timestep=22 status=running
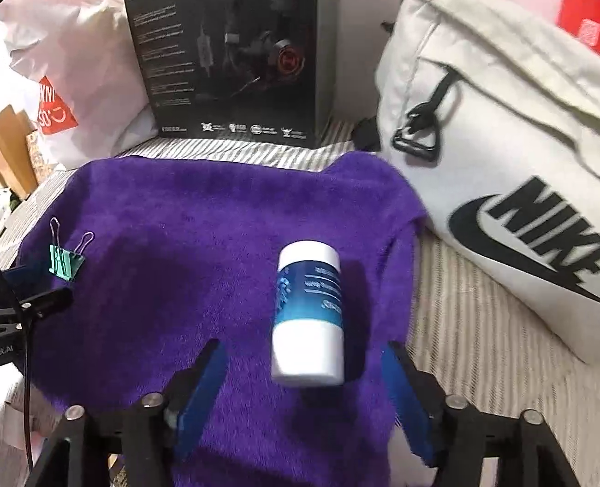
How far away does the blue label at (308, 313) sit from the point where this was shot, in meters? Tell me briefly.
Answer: Roughly 0.131 metres from the viewpoint.
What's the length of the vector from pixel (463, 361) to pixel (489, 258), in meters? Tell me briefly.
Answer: Roughly 0.073 metres in a straight line.
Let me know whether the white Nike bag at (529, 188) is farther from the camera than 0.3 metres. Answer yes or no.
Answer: no
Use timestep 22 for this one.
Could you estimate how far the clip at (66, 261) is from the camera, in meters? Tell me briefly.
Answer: Estimated at 0.182 metres.
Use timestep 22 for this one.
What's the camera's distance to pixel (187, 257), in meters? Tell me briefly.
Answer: It's about 0.197 metres away.
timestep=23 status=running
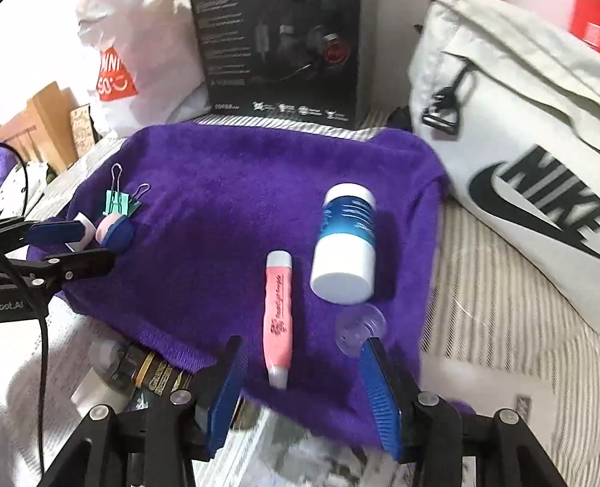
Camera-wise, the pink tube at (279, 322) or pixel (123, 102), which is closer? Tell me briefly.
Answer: That would be the pink tube at (279, 322).
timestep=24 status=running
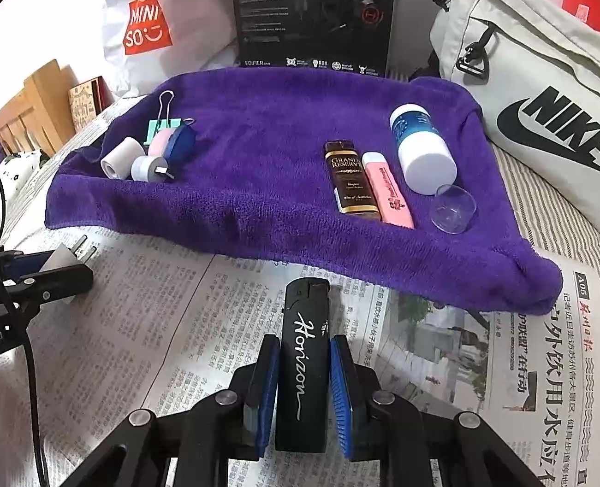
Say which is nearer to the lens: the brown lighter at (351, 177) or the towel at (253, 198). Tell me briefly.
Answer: That's the towel.
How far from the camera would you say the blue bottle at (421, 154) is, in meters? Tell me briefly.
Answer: Roughly 0.155 metres from the viewpoint.
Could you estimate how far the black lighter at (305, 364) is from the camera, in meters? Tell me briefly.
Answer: 0.108 metres from the camera.
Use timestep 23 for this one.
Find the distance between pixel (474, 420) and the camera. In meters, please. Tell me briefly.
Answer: It's 0.061 metres away.
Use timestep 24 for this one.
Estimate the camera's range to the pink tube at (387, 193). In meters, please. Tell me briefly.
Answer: Its depth is about 0.161 metres.
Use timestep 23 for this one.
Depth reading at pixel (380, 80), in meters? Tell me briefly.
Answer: 0.335 metres from the camera.
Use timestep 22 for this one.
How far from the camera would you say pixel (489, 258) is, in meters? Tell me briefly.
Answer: Looks like 0.165 metres.
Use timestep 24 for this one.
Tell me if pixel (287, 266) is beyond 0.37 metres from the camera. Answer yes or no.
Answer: no
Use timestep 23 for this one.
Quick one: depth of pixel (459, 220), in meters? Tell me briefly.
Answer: Maybe 0.219 metres.
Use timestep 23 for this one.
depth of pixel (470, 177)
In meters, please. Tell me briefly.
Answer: 0.193 metres from the camera.
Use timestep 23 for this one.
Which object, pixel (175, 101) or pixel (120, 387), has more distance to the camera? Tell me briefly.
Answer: The farther one is pixel (175, 101).
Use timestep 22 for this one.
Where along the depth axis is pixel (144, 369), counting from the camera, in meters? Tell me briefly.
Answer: Close to 0.144 metres.
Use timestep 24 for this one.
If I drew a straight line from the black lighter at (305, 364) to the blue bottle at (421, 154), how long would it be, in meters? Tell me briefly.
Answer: roughly 0.135 metres
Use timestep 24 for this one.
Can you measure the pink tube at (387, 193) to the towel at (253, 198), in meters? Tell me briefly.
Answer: Best guess: 0.080 metres.
